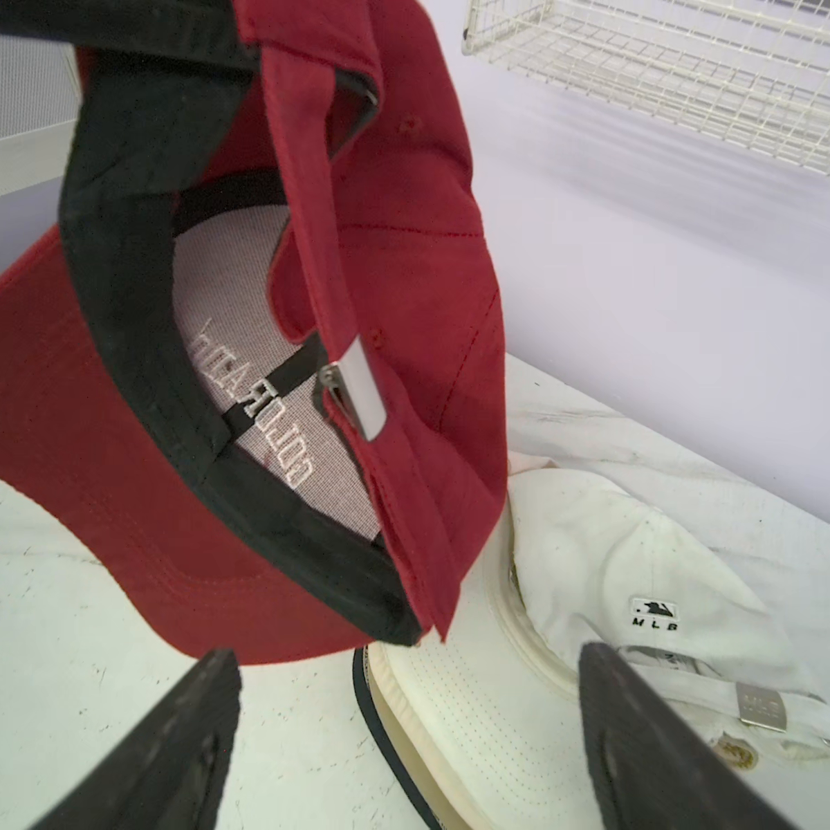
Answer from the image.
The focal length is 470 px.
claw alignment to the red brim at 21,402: 11.8 cm left and 2.5 cm up
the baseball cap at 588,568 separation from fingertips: 29.9 cm
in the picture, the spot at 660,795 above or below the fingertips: below
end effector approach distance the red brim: 6.4 cm
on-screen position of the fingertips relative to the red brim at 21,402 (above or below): below
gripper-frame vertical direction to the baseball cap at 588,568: down
